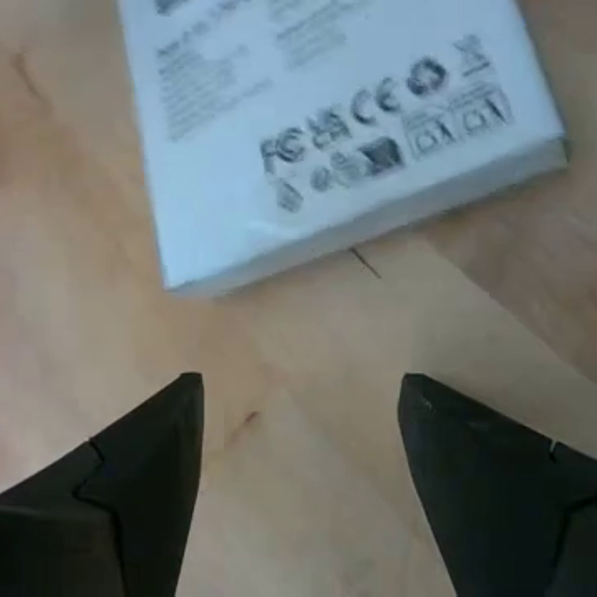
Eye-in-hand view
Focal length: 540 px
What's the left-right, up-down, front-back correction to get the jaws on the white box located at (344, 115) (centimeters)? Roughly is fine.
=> Right by 1 cm, up by 5 cm, forward by 1 cm
